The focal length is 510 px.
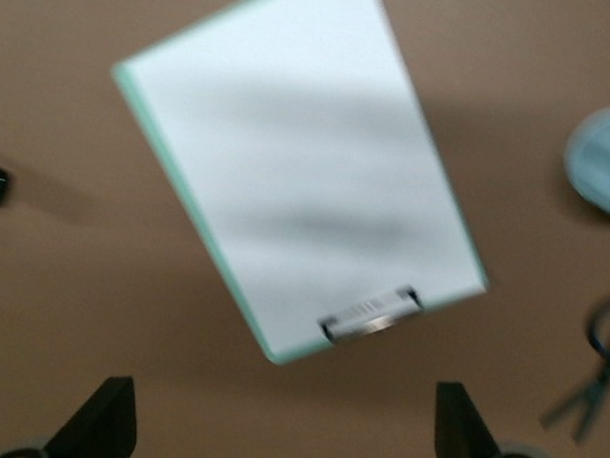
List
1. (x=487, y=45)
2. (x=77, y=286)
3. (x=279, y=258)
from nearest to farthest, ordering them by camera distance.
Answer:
(x=487, y=45) → (x=279, y=258) → (x=77, y=286)

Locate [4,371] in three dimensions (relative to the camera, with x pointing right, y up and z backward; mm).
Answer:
(-312, -147, -545)

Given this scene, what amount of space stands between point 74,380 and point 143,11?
373mm

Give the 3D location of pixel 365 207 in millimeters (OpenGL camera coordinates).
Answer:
(54, 19, -450)

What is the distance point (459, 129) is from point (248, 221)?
0.661 ft

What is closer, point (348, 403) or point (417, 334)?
point (417, 334)

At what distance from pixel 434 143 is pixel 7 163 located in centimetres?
38.3

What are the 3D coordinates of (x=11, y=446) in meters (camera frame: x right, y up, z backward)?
(-0.321, -0.238, -0.578)

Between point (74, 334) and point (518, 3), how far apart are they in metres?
0.506

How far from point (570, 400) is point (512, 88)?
12.22 inches

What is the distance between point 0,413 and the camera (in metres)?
0.564

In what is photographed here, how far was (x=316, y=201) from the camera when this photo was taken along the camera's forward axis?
1.486 feet

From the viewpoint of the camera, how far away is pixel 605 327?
0.468 m

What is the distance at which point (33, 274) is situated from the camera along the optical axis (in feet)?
1.655

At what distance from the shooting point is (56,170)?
0.467 metres

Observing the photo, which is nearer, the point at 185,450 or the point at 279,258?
the point at 279,258

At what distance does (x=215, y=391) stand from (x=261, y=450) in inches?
3.33

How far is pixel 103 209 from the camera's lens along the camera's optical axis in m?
0.476

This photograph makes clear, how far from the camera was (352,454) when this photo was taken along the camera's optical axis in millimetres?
541

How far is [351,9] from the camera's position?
399 millimetres

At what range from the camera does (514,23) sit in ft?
1.286

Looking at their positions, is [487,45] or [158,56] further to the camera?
[158,56]

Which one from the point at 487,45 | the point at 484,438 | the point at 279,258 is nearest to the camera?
the point at 484,438
